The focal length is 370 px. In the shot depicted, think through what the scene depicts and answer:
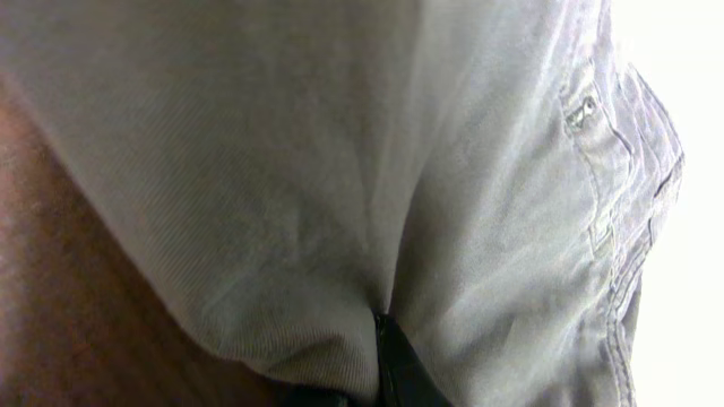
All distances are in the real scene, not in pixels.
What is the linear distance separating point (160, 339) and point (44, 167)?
0.131 ft

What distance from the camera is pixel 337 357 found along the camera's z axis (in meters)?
0.071

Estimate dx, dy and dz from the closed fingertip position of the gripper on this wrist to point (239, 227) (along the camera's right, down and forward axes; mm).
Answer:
(-29, -28, -7)

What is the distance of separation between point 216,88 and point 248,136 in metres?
0.013

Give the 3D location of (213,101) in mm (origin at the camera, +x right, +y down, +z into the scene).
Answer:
(-35, -24, 85)

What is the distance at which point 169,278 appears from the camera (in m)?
0.079

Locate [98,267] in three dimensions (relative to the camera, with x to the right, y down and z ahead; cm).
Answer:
(-5.3, 1.3, 7.2)

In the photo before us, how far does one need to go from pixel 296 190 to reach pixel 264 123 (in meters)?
0.019

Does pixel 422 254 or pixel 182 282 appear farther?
pixel 422 254

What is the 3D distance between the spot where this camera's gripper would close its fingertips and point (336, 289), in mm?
13

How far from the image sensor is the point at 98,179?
0.241 feet

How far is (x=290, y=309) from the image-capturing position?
0.085 metres

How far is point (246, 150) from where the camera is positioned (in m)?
0.090

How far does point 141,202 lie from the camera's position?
0.077 m

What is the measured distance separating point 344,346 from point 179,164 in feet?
0.176

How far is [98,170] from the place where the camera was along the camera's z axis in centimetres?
7.3

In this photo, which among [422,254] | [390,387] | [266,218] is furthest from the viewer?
[422,254]

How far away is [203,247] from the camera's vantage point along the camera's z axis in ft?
0.272

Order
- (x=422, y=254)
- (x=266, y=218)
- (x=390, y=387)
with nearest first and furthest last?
(x=390, y=387), (x=266, y=218), (x=422, y=254)

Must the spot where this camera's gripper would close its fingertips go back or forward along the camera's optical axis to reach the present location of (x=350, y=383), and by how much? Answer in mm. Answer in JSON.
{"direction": "back", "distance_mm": 26}

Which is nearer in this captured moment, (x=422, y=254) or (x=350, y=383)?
(x=350, y=383)

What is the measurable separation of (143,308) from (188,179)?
0.029 m

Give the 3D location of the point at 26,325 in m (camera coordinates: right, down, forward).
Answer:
(-0.061, 0.022, 0.065)

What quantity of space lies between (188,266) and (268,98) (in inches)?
1.77

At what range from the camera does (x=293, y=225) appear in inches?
3.77

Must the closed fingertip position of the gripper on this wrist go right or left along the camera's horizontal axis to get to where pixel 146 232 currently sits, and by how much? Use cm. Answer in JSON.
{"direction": "left", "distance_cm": 4.5}
